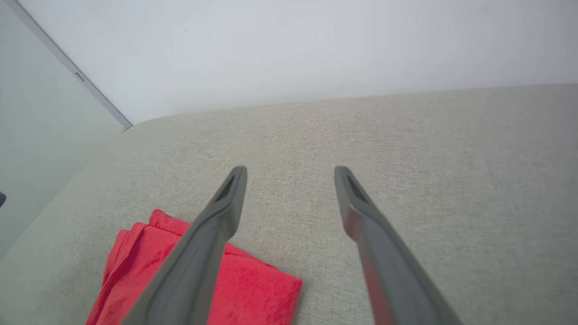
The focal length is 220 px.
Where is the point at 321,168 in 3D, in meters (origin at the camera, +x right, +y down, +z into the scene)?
(0.045, 0.012, 0.294)

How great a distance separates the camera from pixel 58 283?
11.52 inches

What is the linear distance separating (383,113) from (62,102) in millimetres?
1146

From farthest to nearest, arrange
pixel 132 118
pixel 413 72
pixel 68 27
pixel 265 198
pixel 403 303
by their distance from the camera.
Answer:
pixel 132 118, pixel 68 27, pixel 413 72, pixel 265 198, pixel 403 303

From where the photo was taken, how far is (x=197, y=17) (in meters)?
0.55

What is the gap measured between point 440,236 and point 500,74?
45.1 centimetres

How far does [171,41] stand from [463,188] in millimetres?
757

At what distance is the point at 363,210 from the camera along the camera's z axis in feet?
0.26

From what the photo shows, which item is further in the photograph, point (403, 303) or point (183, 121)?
point (183, 121)

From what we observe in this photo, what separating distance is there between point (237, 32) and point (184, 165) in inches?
14.60

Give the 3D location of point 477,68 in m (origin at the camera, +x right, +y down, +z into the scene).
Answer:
(0.395, -0.186, 0.439)

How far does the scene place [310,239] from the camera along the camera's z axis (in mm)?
228

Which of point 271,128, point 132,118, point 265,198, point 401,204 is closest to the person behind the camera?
point 401,204

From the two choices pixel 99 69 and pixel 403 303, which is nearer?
pixel 403 303

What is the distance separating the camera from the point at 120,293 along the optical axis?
8.40 inches

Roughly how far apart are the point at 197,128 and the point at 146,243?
0.981 feet

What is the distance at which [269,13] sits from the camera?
49.5cm

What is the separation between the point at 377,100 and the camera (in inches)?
15.28

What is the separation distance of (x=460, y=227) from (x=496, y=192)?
5.7cm

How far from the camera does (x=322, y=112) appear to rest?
398mm

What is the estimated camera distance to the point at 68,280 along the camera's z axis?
29.2cm

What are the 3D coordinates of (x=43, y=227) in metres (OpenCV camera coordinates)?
(-0.474, 0.135, 0.401)

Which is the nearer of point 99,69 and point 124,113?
point 99,69
